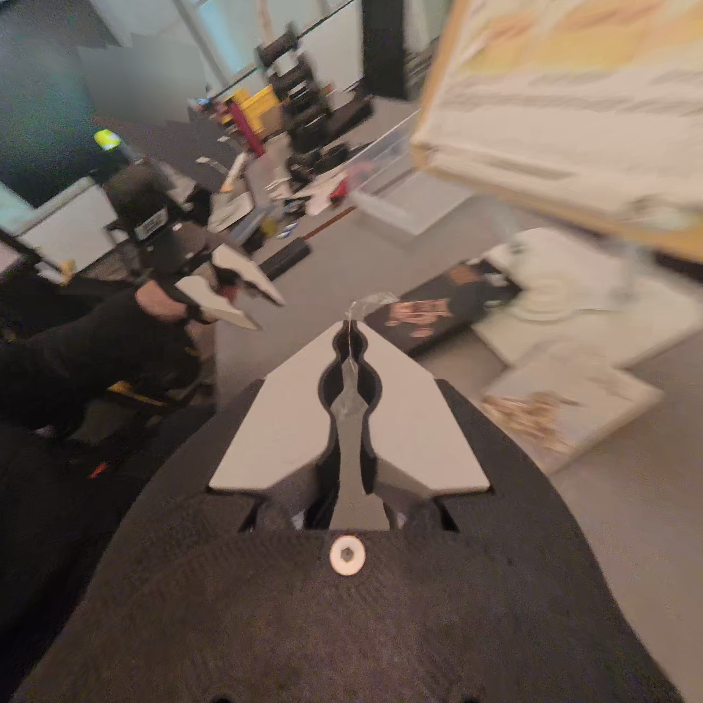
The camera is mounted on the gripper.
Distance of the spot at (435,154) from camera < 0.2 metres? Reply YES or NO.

NO

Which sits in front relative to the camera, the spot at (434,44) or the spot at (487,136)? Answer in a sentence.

The spot at (487,136) is closer.

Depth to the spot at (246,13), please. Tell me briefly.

Roughly 3.40 metres from the viewpoint.

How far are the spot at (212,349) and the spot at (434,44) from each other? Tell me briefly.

Straight line: 5.04 metres.

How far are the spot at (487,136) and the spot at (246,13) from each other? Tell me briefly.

Estimated: 5.05 metres.

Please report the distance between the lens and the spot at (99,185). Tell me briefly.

Looks like 3.15 metres.

